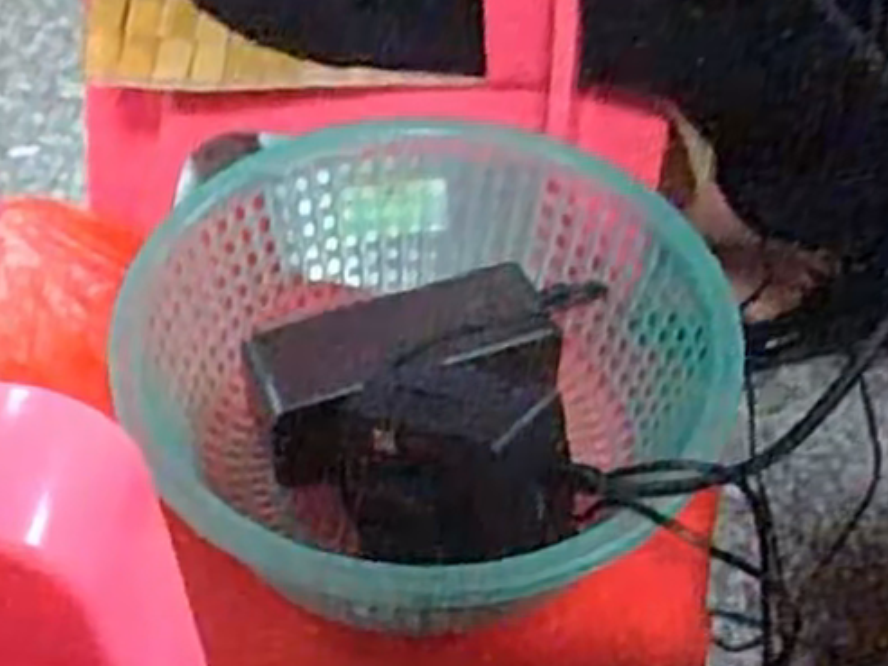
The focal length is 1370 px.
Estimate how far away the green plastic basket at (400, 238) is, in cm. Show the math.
Edge pixels: (108, 377), (743, 377)
Real span ≈ 26.5 cm
Span in the image = 743 - 108 = 635 px
Depth = focal length × real span / span in the image = 1370 × 26.5 / 635 = 57.2 cm
